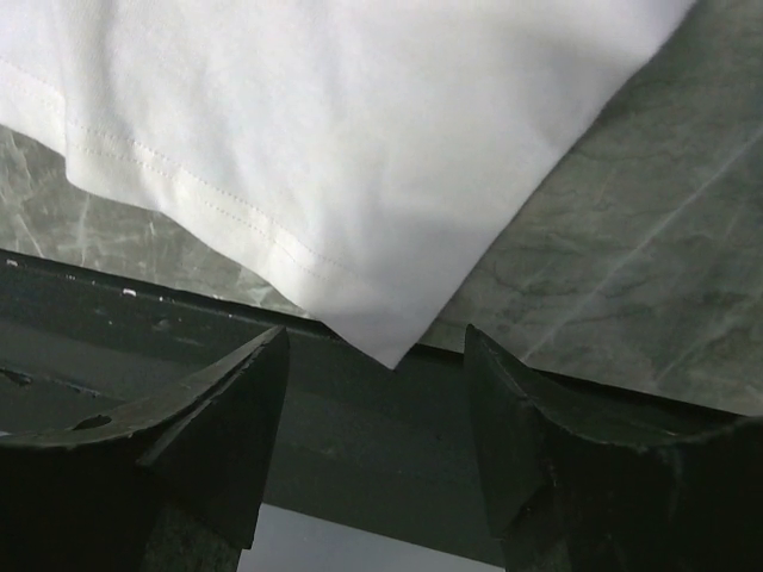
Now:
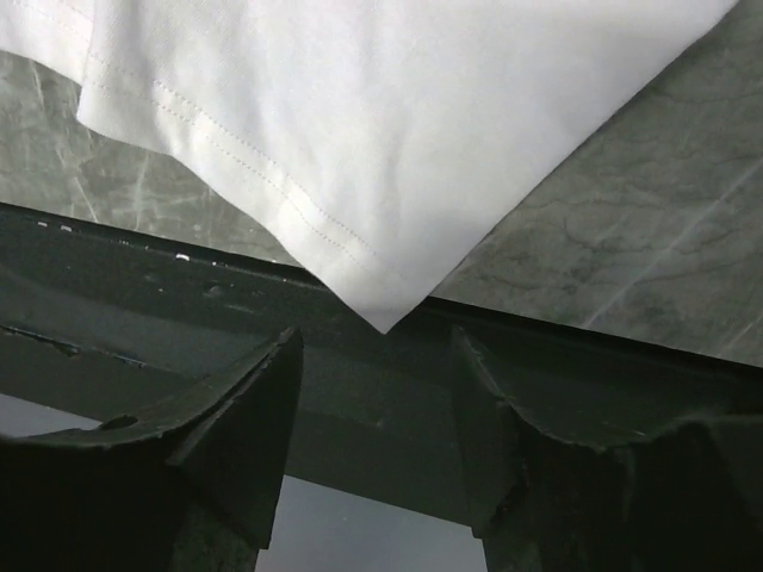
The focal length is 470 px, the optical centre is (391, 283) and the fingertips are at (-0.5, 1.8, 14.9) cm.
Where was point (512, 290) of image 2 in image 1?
[449, 328]
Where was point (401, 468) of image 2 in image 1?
[354, 493]
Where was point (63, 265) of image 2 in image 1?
[12, 297]
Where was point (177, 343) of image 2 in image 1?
[129, 374]
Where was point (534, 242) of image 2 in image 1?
[467, 285]
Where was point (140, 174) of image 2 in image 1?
[82, 213]
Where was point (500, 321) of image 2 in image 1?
[438, 359]
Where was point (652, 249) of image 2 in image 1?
[578, 293]
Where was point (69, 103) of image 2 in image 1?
[6, 143]
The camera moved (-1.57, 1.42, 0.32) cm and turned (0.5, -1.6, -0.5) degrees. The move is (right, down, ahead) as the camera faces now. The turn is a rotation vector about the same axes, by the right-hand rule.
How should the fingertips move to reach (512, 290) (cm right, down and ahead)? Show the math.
In image 1: (449, 328)
Lens distortion: small
Corrected for the turn = (449, 328) rotated by (-0.5, 1.6, 0.5) degrees = (462, 333)
Shift in x = 462 - 512 = -50 px
Pixels from centre = 462 - 391 = 71 px
Depth = (focal length * move right - pixels from centre * move ahead) / shift = (470 * (-1.57) - 71 * 0.32) / (-50) = (-737.9 - 22.72) / (-50) = -760.62 / (-50) = 15.2 cm
Right of the camera = (x - centre x) * depth / focal length = (512 - 391) * 15.2 / 470 = 3.9 cm
Down from the camera = (y - centre y) * depth / focal length = (290 - 283) * 15.2 / 470 = 0.2 cm
From the fingertips = (right, down, depth) - fingertips = (3.9, 0.2, 15.2) - (-0.5, 1.8, 14.9) = (4.4, -1.6, 0.3) cm
Between the fingers? maybe
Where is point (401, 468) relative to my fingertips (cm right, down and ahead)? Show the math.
In image 1: (354, 493)
Lens distortion: small
Corrected for the turn = (354, 493) rotated by (-0.5, 1.6, 0.5) degrees = (365, 497)
Shift in x = 365 - 401 = -36 px
Pixels from centre = 365 - 391 = -26 px
Depth = (focal length * move right - pixels from centre * move ahead) / shift = (470 * (-1.57) - (-26) * 0.32) / (-36) = (-737.9 - (-8.32)) / (-36) = -729.58 / (-36) = 20.3 cm
Right of the camera = (x - centre x) * depth / focal length = (401 - 391) * 20.3 / 470 = 0.4 cm
Down from the camera = (y - centre y) * depth / focal length = (468 - 283) * 20.3 / 470 = 8.0 cm
From the fingertips = (right, down, depth) - fingertips = (0.4, 8.0, 20.3) - (-0.5, 1.8, 14.9) = (0.9, 6.2, 5.4) cm
Between the fingers? no
